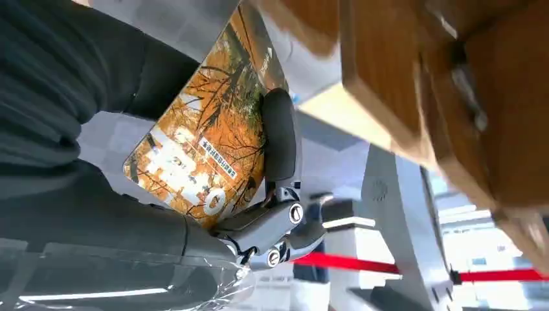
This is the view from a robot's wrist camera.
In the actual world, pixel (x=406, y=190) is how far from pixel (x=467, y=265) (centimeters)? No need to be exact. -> around 272 cm
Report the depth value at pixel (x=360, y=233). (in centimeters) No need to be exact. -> around 283 cm
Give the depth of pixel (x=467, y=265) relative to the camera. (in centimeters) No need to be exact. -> around 309 cm
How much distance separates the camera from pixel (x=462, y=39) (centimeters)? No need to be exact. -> around 8 cm
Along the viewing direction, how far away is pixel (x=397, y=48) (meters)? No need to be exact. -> around 0.06 m
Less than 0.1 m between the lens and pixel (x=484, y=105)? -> yep
